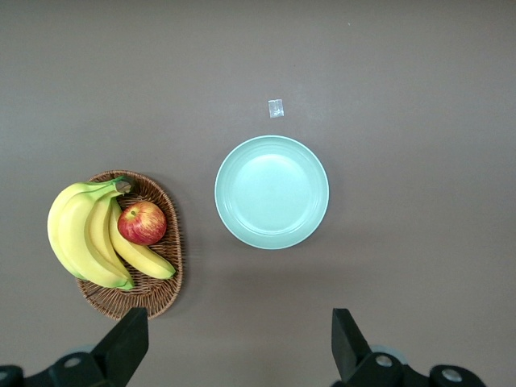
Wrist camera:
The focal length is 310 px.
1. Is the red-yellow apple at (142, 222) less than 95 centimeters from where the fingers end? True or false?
True
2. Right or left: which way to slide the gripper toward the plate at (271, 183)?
right
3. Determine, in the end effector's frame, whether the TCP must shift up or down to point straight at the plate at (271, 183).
up
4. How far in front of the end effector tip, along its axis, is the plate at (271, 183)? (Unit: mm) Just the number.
398
